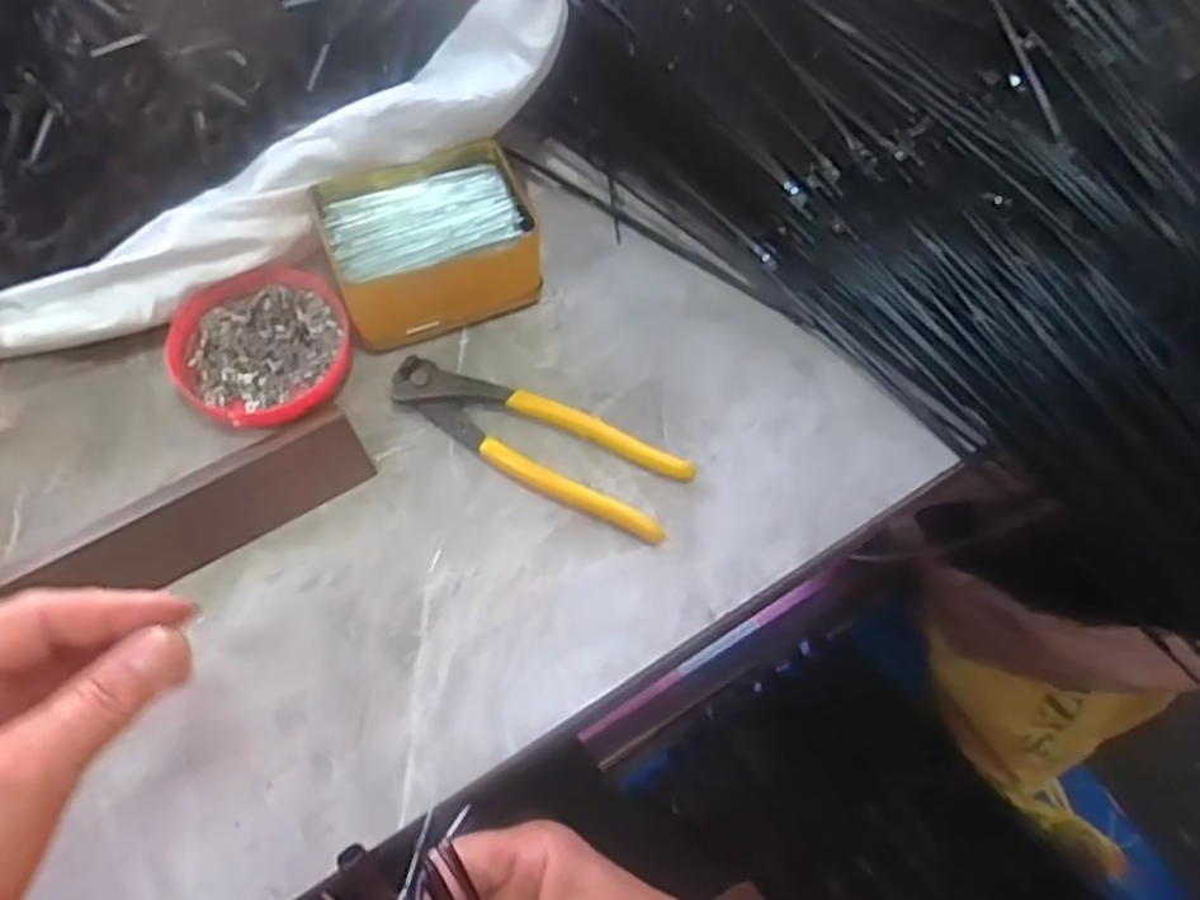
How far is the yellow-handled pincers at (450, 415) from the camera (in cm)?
43.4
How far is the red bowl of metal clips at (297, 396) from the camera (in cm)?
44.3
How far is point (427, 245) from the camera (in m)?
0.44
